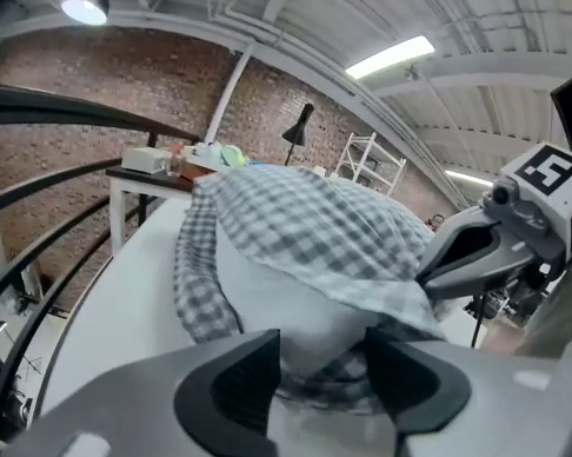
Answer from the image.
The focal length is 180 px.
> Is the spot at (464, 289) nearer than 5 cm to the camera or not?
no
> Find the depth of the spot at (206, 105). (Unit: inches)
approximately 91.7 in
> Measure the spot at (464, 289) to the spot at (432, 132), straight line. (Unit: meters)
approximately 4.282 m
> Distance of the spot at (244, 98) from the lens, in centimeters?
approximately 240.9 cm
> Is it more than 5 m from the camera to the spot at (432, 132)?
no
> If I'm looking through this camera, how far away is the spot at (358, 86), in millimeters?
approximately 2276 mm
